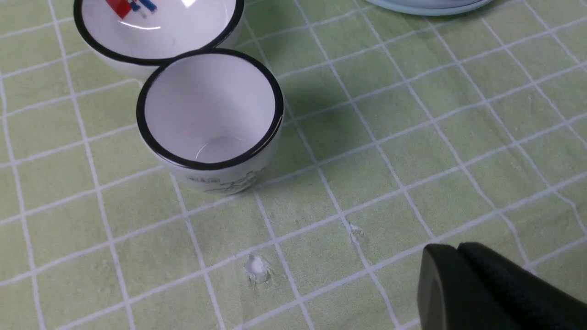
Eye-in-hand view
1. What's the black-rimmed cup located at 211,102's width (cm)?
roughly 7.9 cm
